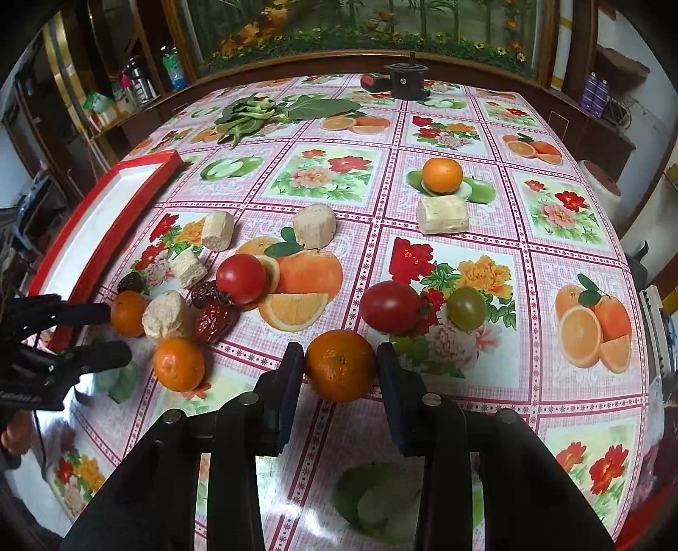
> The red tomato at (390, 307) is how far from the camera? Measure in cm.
The red tomato at (390, 307) sits about 13.1 centimeters away.
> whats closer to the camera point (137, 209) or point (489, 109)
That's point (137, 209).
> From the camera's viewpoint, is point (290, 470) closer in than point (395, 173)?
Yep
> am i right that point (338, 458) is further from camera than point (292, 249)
Nope
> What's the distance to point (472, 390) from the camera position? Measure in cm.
About 12.3 centimeters from the camera.
